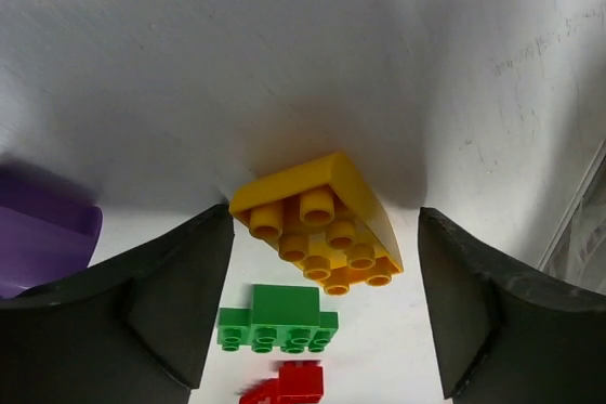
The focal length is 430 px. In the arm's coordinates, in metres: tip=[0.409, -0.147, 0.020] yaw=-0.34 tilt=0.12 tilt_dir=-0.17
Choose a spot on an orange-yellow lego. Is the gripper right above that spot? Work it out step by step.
Orange-yellow lego: pixel (323, 230)
Going straight down, the gripper lands at: (322, 216)
Gap right in the picture: about 0.000 m
Gap up in the picture: about 0.016 m (as if seen from straight overhead; perspective puts the point's pixel below the landing spot)
Picture right, in the arm's axes = (cos(yaw), sin(yaw)) = (cos(-0.34), sin(-0.34)) = (0.943, -0.333)
Picture up, in the arm's axes = (-sin(yaw), cos(yaw)) = (0.333, 0.943)
Move = gap right * picture right + gap up * picture up = 0.000 * (0.943, -0.333) + 0.016 * (0.333, 0.943) = (0.005, 0.015) m
New position = tip + move = (0.409, -0.147) + (0.005, 0.015) = (0.414, -0.132) m
Distance to move = sqrt(0.005^2 + 0.015^2) = 0.016 m
Lined up (within 0.02 m)? 0.016 < 0.02, so yes
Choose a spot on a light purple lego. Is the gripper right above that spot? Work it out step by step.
Light purple lego: pixel (43, 230)
Going straight down, the gripper lands at: (322, 216)
Gap right in the picture: about -0.077 m
Gap up in the picture: about 0.026 m (as if seen from straight overhead; perspective puts the point's pixel below the landing spot)
Picture right, in the arm's axes = (cos(yaw), sin(yaw)) = (cos(-0.34), sin(-0.34)) = (0.943, -0.333)
Picture up, in the arm's axes = (-sin(yaw), cos(yaw)) = (0.333, 0.943)
Move = gap right * picture right + gap up * picture up = -0.077 * (0.943, -0.333) + 0.026 * (0.333, 0.943) = (-0.064, 0.050) m
New position = tip + move = (0.409, -0.147) + (-0.064, 0.050) = (0.345, -0.097) m
Distance to move = sqrt((-0.064)^2 + 0.050^2) = 0.081 m
Lined up (within 0.02 m)? 0.081 >= 0.02, so no
